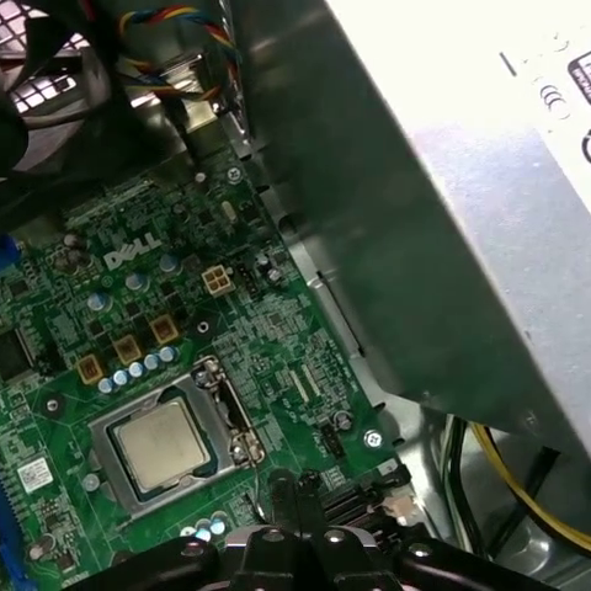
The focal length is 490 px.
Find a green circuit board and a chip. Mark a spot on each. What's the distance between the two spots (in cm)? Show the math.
Green circuit board: at (31, 335), depth ≈ 21.9 cm
Chip: at (9, 351), depth ≈ 21.7 cm
Difference across the image ≈ 1.1 cm
Depth difference = 21.9 - 21.7 = 0.2 cm
Straight-line distance = √(difference across the image² + depth difference²) = √(1.1² + 0.2²) = 1.1 cm
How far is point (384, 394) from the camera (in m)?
0.221
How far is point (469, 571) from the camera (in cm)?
9.7
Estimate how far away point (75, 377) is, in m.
0.217
